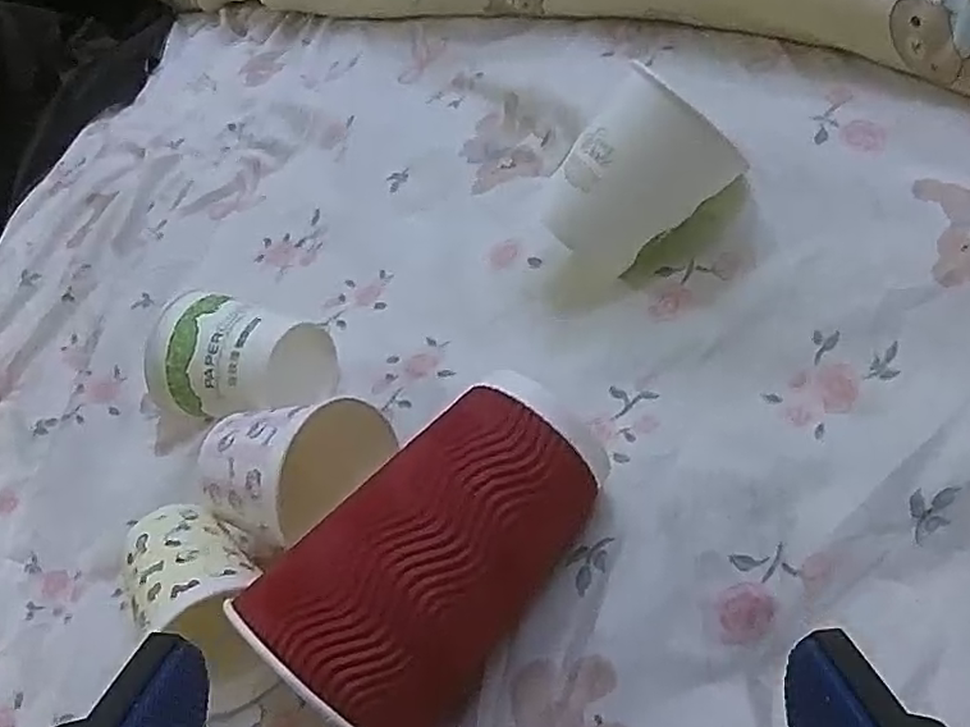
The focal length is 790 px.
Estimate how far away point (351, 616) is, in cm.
23.4
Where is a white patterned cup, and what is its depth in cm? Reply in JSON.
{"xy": [274, 471], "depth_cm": 29.0}
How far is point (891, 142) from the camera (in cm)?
31.2
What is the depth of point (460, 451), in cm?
26.4
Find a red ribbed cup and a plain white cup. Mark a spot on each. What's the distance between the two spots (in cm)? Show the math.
Red ribbed cup: pixel (381, 616), depth ≈ 23.5 cm
Plain white cup: pixel (651, 154), depth ≈ 30.8 cm
Offset across the image ≈ 19.7 cm
Depth offset = 30.8 - 23.5 = 7.3 cm
Distance = sqrt(offset across the image^2 + depth offset^2) = sqrt(19.7^2 + 7.3^2) = 21.0 cm
